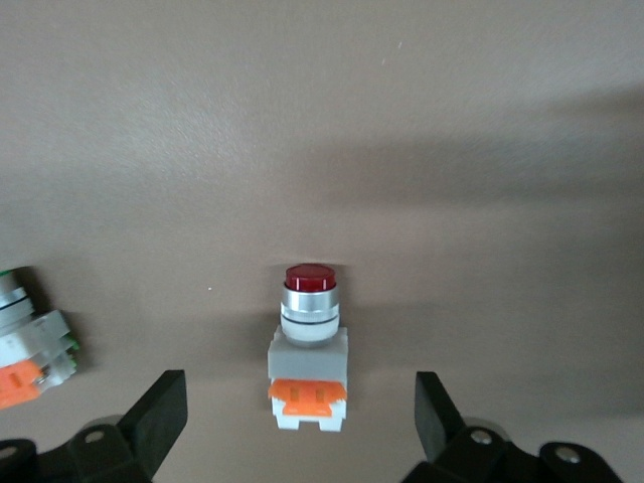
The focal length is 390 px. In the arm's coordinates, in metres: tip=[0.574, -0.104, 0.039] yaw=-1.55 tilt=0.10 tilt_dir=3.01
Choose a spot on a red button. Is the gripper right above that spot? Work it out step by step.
Red button: at (309, 347)
Where the gripper would land: (303, 372)
Gap right in the picture ≈ 0.003 m
Gap up in the picture ≈ 0.010 m
Picture right, in the arm's axes = (cos(yaw), sin(yaw)) = (cos(-1.55), sin(-1.55)) = (0.021, -1.000)
Picture up, in the arm's axes = (-sin(yaw), cos(yaw)) = (1.000, 0.021)
Move = gap right × picture right + gap up × picture up = 0.003 × (0.021, -1.000) + 0.010 × (1.000, 0.021) = (0.010, -0.003) m
Target = tip + move = (0.574, -0.104) + (0.010, -0.003) = (0.584, -0.107) m
Distance to move = √(0.010² + (-0.003)²) = 0.010 m
Lined up (within 0.02 m)? 0.010 < 0.02, so yes
